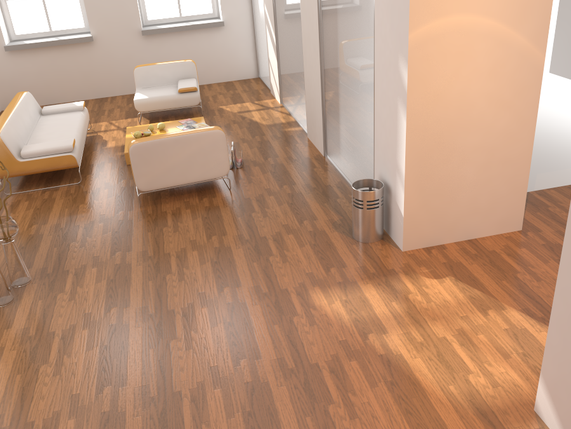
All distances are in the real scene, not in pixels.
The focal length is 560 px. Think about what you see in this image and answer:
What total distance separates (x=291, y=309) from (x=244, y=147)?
3285 mm

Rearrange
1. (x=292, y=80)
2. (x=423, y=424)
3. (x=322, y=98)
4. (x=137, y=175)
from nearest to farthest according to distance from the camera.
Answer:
(x=423, y=424) → (x=137, y=175) → (x=322, y=98) → (x=292, y=80)

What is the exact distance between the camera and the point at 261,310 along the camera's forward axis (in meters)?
3.80

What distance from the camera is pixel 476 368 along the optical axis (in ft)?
10.5

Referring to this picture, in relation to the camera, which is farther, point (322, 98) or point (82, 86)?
point (82, 86)

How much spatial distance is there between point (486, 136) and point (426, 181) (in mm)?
523

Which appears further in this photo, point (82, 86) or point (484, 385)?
point (82, 86)

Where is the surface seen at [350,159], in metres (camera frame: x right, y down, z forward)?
(0.62, -0.51, 5.33)

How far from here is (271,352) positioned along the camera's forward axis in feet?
11.2

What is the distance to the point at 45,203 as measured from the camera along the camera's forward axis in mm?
5624

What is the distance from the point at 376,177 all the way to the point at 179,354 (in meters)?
2.19

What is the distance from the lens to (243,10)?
9.24m

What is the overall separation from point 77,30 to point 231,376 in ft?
25.2

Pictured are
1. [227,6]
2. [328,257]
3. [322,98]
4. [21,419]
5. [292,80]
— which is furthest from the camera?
[227,6]

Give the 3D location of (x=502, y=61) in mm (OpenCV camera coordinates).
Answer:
(1460, -1032, 3838)

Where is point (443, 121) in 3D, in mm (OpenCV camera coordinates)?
(1092, -648, 3937)

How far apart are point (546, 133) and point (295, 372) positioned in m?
7.15

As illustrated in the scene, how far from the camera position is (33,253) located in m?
4.72

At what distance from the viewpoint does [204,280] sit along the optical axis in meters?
4.17

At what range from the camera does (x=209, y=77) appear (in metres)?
9.58

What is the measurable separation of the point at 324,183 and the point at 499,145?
1.86 metres

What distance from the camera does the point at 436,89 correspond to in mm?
3821

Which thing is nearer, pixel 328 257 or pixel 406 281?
pixel 406 281
